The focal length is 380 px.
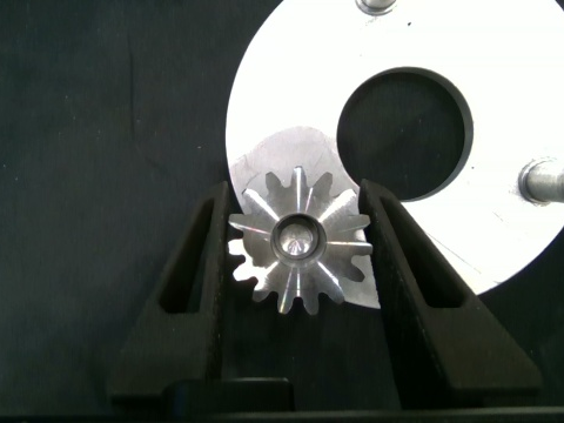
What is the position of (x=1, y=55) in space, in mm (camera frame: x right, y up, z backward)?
(-118, 66, -154)

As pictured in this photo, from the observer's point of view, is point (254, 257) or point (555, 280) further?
point (555, 280)

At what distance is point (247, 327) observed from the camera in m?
0.164

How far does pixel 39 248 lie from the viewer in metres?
0.164

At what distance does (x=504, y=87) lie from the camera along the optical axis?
0.141 m

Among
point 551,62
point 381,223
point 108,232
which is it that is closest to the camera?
point 381,223

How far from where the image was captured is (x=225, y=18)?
0.484 ft

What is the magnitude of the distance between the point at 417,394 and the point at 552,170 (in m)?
0.098

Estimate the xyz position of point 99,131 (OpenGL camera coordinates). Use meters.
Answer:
(-0.077, 0.034, -0.155)

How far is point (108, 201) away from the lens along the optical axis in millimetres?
159

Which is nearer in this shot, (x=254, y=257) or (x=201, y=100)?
(x=254, y=257)

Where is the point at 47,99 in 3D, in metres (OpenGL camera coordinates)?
(-0.099, 0.047, -0.155)

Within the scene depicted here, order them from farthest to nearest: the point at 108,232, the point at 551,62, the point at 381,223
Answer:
the point at 108,232 → the point at 551,62 → the point at 381,223

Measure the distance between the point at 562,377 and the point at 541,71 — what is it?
121 mm

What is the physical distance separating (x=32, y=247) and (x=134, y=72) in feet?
0.296

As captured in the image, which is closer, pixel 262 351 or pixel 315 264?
pixel 315 264

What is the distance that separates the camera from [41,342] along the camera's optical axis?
17.0 centimetres

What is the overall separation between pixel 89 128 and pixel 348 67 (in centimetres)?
10.7

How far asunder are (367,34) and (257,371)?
0.472 ft

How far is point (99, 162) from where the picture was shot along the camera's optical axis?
0.157 m

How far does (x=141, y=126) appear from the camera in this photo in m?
0.154

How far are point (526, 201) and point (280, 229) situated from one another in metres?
0.099

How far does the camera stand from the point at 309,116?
0.145 metres
